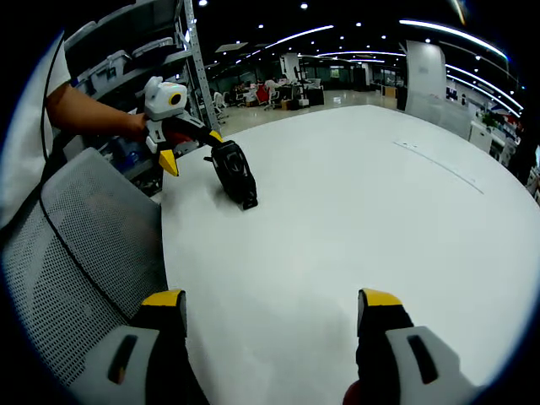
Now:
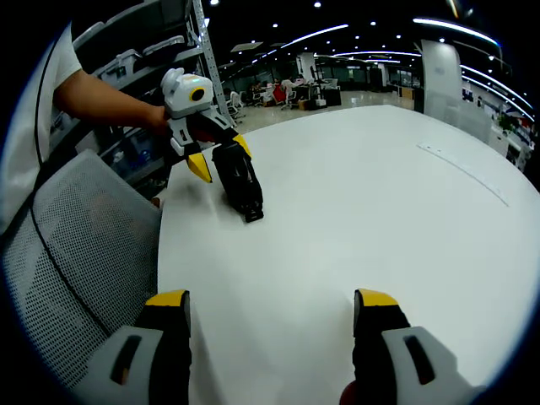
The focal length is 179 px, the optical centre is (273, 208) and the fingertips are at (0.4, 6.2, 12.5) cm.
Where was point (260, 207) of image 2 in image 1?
[255, 197]
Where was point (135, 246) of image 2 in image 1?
[138, 239]
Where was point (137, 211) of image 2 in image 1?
[138, 205]
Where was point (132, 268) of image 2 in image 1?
[137, 261]
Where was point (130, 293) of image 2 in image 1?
[138, 283]
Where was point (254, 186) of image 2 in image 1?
[249, 180]
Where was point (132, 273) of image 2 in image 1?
[137, 266]
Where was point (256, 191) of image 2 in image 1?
[251, 183]
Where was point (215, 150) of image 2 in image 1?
[213, 150]
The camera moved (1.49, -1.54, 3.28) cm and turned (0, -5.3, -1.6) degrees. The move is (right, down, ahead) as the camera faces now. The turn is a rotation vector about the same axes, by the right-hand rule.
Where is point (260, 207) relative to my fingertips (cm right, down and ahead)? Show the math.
Match in image 1: (255, 197)
Lens distortion: small
With the camera's turn undone = (255, 197) rotated by (0, 5.3, 1.6) degrees = (272, 197)
Shift in x = 272 - 260 = 12 px
Pixels from centre = 272 - 273 = -1 px
Depth = (focal length · move right - pixels from centre · move ahead) / shift = (179 · 1.49 - (-1) · 3.28) / 12 = (266.71 - (-3.28)) / 12 = 269.99 / 12 = 22.5 cm
Right of the camera = (x - centre x) · depth / focal length = (260 - 273) · 22.5 / 179 = -1.6 cm
Down from the camera = (y - centre y) · depth / focal length = (207 - 208) · 22.5 / 179 = -0.1 cm
Offset = (right, down, depth) - fingertips = (-1.6, -0.1, 22.5) - (0.4, 6.2, 12.5) = (-2.0, -6.3, 10.0) cm
Between the fingers? no
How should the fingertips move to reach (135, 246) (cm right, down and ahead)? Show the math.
Match in image 1: (138, 239)
Lens distortion: too large to triangulate
Estimated depth ≈ 19.6 cm
Right of the camera ≈ -19.8 cm
Down from the camera ≈ 5.5 cm
Offset = (right, down, depth) - fingertips = (-19.8, 5.5, 19.6) - (0.4, 6.2, 12.5) = (-20.2, -0.7, 7.1) cm
Between the fingers? no
